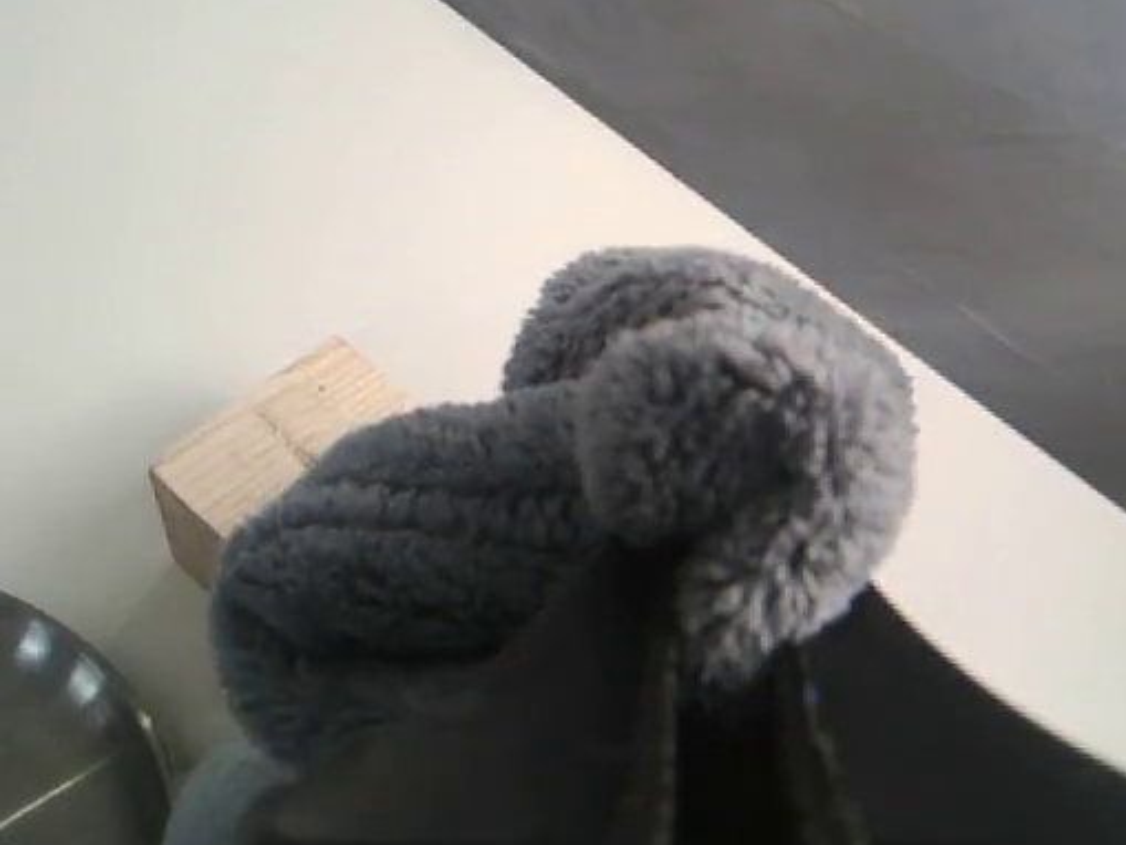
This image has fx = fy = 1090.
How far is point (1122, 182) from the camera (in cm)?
97.0
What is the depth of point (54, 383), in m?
0.47
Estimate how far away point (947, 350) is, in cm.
121.1
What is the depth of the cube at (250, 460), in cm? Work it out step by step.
Real size: about 9.7 cm
Endpoints: (168, 537), (364, 355)
Size in pixels = sqrt((364 - 168)^2 + (537 - 355)^2) = 267 px
Depth = focal length * real size / size in pixels = 1090 * 9.7 / 267 = 39.6 cm
